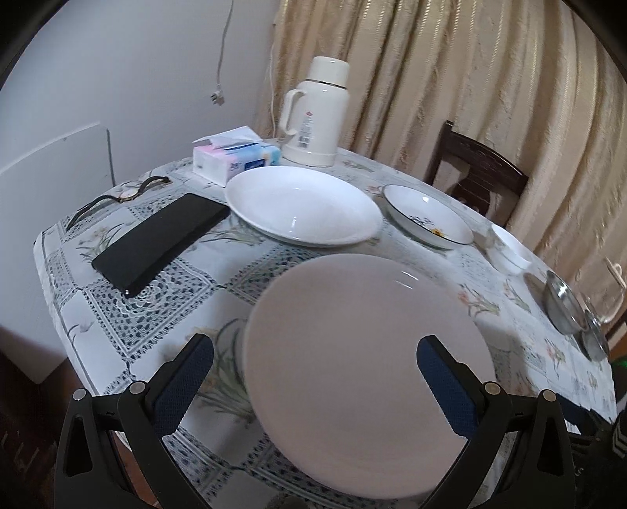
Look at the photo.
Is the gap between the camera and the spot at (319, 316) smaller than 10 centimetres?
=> no
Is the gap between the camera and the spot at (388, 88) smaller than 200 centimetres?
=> yes
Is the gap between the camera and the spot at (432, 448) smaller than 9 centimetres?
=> no
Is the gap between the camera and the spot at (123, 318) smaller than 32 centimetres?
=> yes
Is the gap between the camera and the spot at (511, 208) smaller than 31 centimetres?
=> no
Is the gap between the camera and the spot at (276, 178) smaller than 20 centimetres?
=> no
